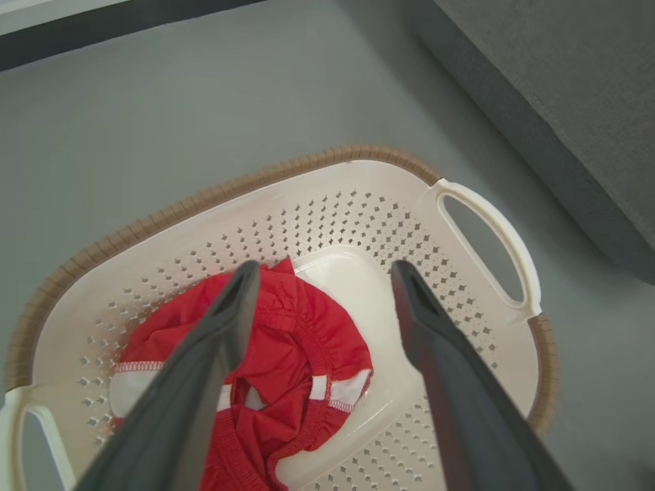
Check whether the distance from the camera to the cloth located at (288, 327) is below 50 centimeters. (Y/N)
Y
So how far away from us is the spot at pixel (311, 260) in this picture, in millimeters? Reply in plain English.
From the lens, the spot at pixel (311, 260) is about 349 millimeters away.
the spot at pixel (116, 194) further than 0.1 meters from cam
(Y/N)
Y
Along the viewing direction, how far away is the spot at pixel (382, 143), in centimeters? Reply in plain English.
The spot at pixel (382, 143) is at a depth of 42.1 centimeters.
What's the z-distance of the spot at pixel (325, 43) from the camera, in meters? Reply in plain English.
The depth of the spot at pixel (325, 43) is 0.455 meters.
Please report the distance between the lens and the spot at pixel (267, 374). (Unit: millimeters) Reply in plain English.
From the lens, the spot at pixel (267, 374) is about 270 millimeters away.
